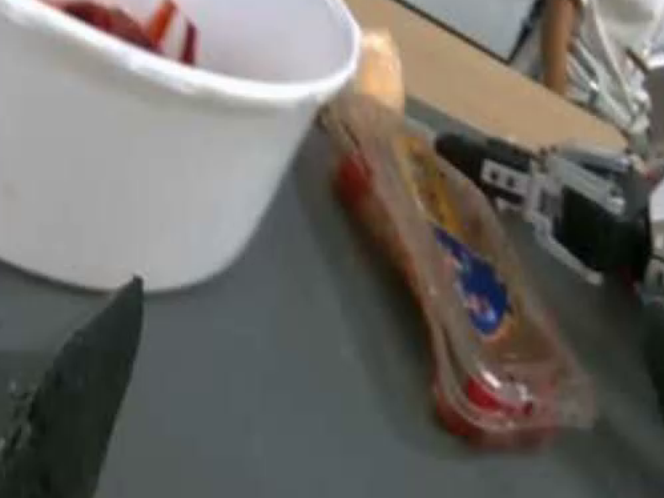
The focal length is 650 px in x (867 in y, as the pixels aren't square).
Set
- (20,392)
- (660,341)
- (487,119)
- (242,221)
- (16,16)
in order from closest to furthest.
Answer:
1. (20,392)
2. (660,341)
3. (16,16)
4. (242,221)
5. (487,119)

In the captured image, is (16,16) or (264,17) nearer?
(16,16)

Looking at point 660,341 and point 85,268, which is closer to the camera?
point 660,341

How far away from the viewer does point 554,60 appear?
213.2 centimetres

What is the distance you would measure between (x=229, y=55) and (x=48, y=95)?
15.6cm

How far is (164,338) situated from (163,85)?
90 mm

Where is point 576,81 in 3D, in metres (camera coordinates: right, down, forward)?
(0.803, -0.408, 2.150)

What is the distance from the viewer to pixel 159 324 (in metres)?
0.276

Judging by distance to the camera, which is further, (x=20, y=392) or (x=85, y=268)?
(x=85, y=268)

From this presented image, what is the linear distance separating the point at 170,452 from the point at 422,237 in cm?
17.9

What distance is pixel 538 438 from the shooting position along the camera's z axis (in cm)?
35.7

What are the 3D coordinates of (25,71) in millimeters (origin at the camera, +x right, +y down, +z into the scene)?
(-96, -41, 207)

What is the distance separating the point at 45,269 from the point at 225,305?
0.081 m

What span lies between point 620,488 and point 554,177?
15.2 cm

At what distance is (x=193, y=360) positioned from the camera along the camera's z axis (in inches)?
10.71

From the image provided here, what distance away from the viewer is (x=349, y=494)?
26.6 cm

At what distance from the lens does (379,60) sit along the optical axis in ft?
1.567

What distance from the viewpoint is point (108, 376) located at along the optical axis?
0.114m

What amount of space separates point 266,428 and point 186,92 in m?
0.108

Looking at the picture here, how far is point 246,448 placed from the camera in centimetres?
25.6

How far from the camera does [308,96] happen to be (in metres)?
0.253

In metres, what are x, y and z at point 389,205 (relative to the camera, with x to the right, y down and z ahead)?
(0.033, -0.018, 0.374)

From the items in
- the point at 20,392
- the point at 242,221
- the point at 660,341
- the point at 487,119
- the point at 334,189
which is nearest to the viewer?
the point at 20,392
